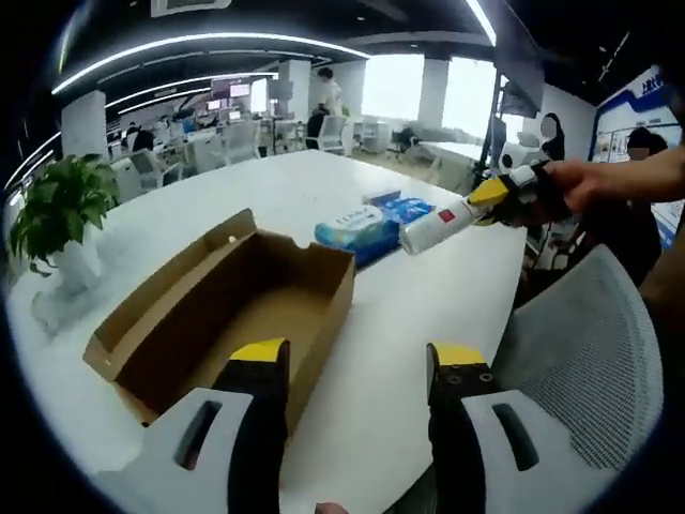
How much distance separates the camera from the white table near (407, 322)?
Answer:
0.304 meters
What distance is the white bottle near (434, 228) from the camera at?
Answer:
0.217 meters
Is the spot at (330, 58) nearer to the point the photo was taken from than the brown cardboard shoe box near (231, 305)?
Answer:
no
Give me the range from the camera to the spot at (345, 424).
Answer:
0.184 meters
How far apart are the spot at (495, 225) and the spot at (503, 102) in real space, point to point?
Answer:
1.501 meters
